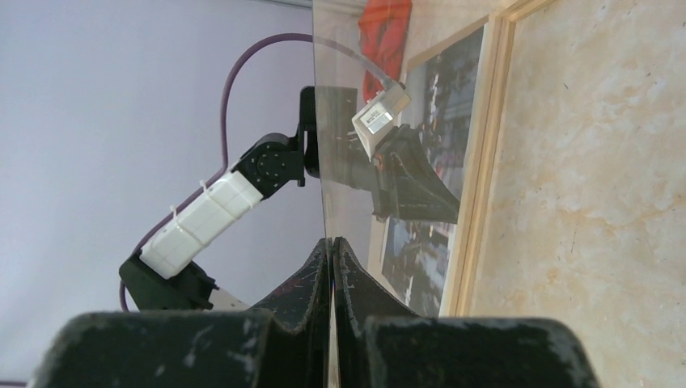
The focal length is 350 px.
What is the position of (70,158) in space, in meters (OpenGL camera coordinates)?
(-0.624, 0.086, -0.791)

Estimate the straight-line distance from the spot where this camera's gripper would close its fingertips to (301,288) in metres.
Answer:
0.06

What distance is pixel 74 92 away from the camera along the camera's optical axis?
2.573ft

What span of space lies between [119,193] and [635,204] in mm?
924

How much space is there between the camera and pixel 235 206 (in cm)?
44.2

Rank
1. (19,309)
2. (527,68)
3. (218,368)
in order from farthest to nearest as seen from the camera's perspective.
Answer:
(19,309) → (527,68) → (218,368)

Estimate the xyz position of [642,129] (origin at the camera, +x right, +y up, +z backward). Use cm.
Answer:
(18.6, 4.1, -21.4)

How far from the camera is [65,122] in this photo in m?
0.79

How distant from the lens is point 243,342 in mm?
32

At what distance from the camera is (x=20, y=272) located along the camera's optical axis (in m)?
0.79

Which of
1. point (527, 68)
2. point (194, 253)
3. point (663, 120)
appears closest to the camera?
point (663, 120)

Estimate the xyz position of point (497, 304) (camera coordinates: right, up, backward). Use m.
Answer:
(0.150, -0.106, -0.340)

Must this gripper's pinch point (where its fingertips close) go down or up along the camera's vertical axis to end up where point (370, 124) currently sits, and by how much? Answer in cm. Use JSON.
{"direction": "up", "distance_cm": 9.5}

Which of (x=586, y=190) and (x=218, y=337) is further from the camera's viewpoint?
(x=586, y=190)

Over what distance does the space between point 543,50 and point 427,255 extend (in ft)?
0.96

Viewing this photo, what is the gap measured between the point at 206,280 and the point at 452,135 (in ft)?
1.33

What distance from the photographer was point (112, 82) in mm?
796

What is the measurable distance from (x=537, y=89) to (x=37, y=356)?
3.627 ft

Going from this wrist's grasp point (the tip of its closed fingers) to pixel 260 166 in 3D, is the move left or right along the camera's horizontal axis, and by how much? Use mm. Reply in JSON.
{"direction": "left", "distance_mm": 97}

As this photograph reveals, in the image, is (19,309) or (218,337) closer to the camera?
(218,337)

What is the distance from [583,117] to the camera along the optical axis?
0.26 m

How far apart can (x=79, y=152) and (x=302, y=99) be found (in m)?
0.67

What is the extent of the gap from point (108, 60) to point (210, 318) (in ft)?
3.21

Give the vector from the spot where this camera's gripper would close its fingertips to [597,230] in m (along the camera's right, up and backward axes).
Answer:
(0.179, -0.003, -0.089)

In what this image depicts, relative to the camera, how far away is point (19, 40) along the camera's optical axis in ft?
2.49

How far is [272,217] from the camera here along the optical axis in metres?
0.87
